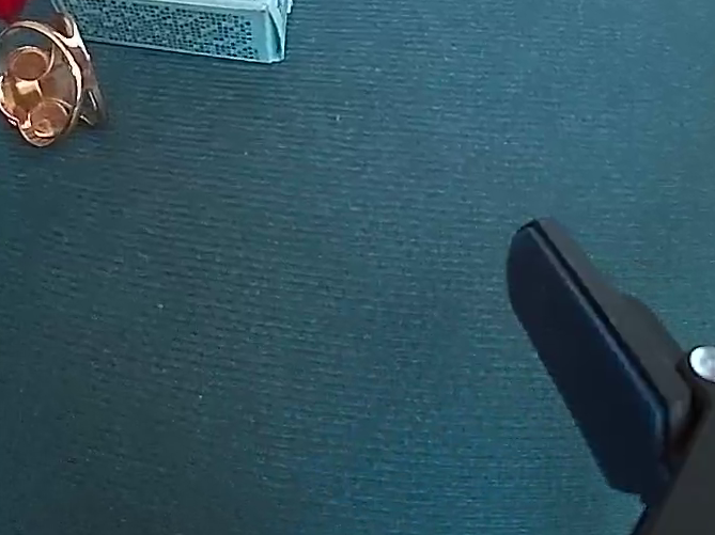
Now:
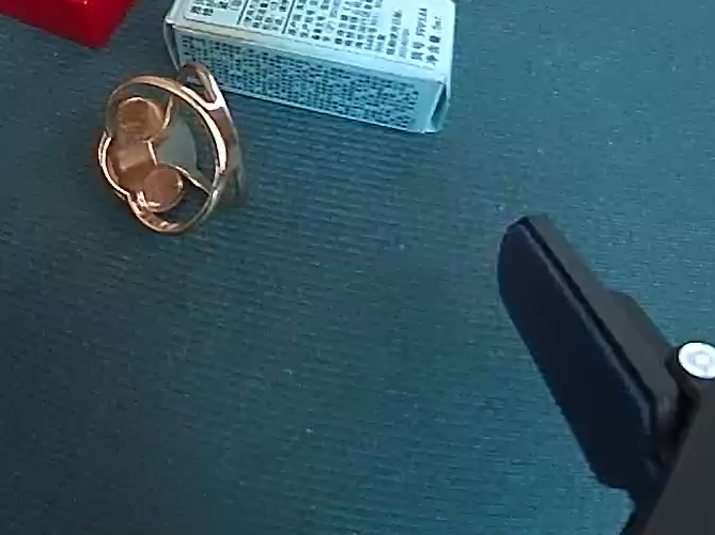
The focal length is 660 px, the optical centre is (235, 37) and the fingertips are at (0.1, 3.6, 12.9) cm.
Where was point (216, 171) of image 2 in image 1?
[77, 95]
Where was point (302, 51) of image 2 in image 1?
out of view
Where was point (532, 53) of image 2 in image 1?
out of view
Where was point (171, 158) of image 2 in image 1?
[55, 94]
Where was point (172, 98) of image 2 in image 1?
[44, 40]
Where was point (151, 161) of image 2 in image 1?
[37, 96]
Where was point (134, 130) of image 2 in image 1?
[23, 73]
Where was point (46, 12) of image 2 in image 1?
out of view
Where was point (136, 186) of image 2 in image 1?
[24, 116]
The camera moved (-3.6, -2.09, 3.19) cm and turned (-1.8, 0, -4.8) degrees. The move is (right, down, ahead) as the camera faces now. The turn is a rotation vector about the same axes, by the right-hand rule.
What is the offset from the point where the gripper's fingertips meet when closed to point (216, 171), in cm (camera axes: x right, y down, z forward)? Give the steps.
In image 1: (77, 95)
Lens distortion: small
With the camera's turn undone = (77, 95) rotated by (1.8, 0, 4.8) degrees = (74, 61)
Parallax in x = 74 - 216 = -142 px
Pixels from centre = 74 - 235 = -161 px
Depth = (focal length · move right - pixels from centre · move ahead) / parallax = (660 · (-3.6) - (-161) · 3.19) / (-142) = (-2376 - (-513.59)) / (-142) = -1862.41 / (-142) = 13.1 cm
Right of the camera = (x - centre x) · depth / focal length = (216 - 235) · 13.1 / 660 = -0.4 cm
Down from the camera = (y - centre y) · depth / focal length = (171 - 37) · 13.1 / 660 = 2.7 cm
From the fingertips = (right, down, depth) - fingertips = (-0.4, 2.7, 13.1) - (0.1, 3.6, 12.9) = (-0.5, -0.9, 0.2) cm
Between the fingers? maybe
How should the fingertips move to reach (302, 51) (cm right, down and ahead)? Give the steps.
In image 1: out of view, so can't triangulate
Estimated depth ≈ 14.2 cm
Right of the camera = (x - centre x) · depth / focal length = (302 - 235) · 14.2 / 660 = 1.4 cm
Down from the camera = (y - centre y) · depth / focal length = (51 - 37) · 14.2 / 660 = 0.3 cm
From the fingertips = (right, down, depth) - fingertips = (1.4, 0.3, 14.2) - (0.1, 3.6, 12.9) = (1.3, -3.3, 1.3) cm
Between the fingers? no
